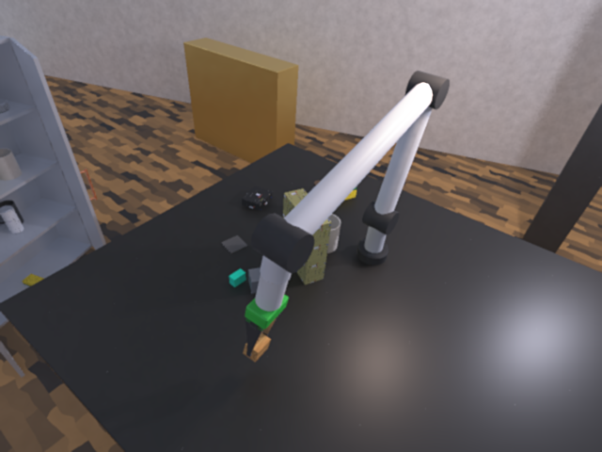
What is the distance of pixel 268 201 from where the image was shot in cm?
132.9

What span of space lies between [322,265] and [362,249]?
0.538 feet

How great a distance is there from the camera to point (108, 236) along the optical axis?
220.6 cm

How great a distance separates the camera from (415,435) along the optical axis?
754mm

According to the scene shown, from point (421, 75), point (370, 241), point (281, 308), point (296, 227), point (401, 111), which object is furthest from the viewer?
point (370, 241)

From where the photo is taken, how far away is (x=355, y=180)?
68.8cm

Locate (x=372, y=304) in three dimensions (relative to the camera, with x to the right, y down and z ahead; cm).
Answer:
(19.1, 21.1, 100.3)

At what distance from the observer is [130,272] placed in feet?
3.40

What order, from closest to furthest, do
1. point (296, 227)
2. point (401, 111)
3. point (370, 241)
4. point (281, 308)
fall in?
1. point (296, 227)
2. point (281, 308)
3. point (401, 111)
4. point (370, 241)

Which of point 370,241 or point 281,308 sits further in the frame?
point 370,241

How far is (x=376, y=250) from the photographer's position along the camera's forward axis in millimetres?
1103

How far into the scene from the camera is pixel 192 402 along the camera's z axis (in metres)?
0.78

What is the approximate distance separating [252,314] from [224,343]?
0.840ft

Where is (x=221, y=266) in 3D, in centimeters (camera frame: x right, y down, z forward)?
(-22.9, 11.5, 107.8)

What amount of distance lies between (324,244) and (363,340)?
0.26 m

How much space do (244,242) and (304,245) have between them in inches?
23.35

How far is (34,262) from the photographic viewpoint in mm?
2000

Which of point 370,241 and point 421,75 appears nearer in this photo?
point 421,75

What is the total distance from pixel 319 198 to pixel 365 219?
43.9 cm

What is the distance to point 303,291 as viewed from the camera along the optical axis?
102.4 centimetres

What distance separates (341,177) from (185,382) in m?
0.55

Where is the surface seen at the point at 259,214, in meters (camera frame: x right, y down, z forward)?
(-0.143, -0.040, 1.273)

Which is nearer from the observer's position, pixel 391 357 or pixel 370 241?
pixel 391 357
